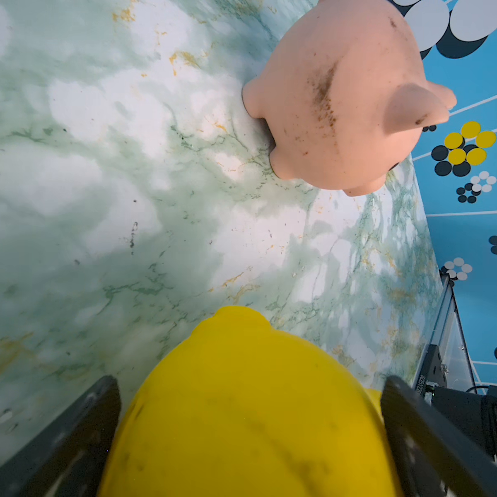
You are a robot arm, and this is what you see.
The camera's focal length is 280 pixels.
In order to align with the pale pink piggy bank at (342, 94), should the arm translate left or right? Right
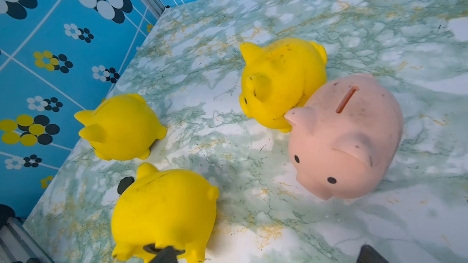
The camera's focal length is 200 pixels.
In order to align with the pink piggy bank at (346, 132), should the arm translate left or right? Right
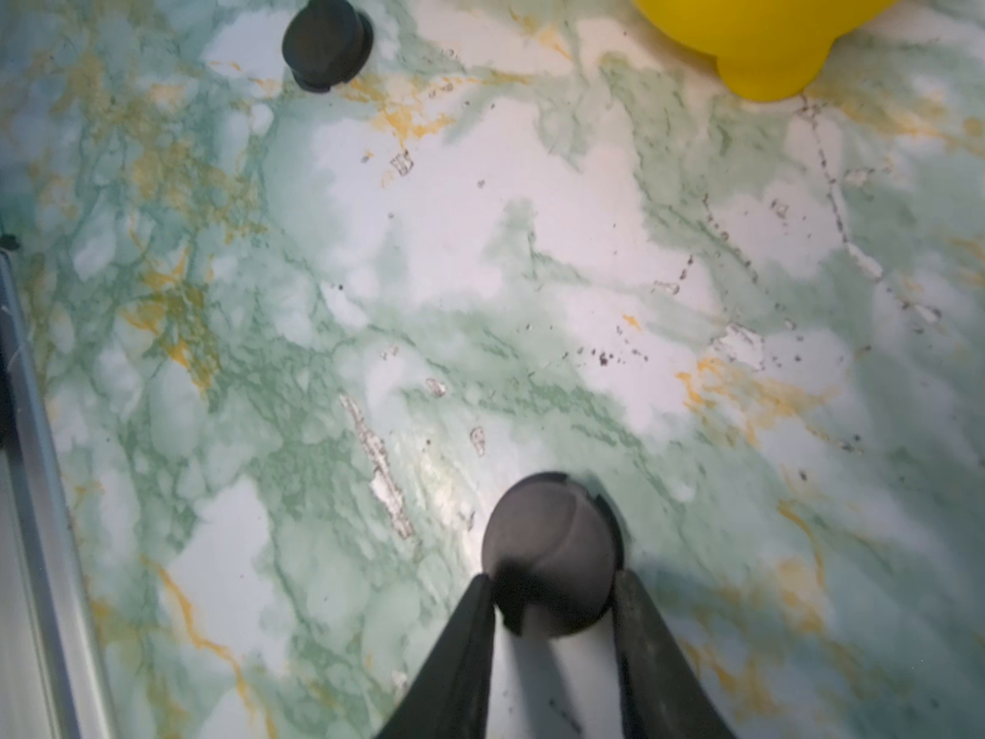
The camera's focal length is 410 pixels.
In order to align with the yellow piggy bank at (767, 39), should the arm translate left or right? Right
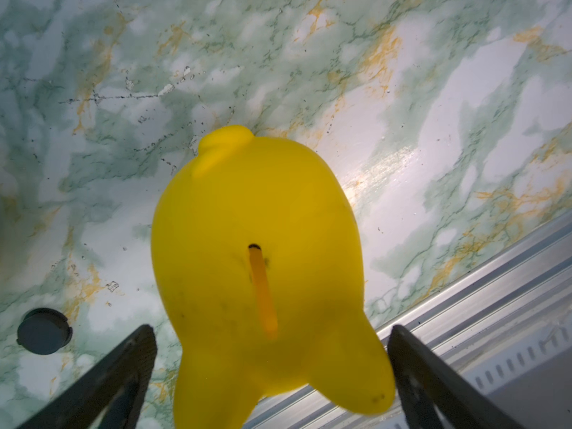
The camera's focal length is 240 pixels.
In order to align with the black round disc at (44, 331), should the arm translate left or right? Left
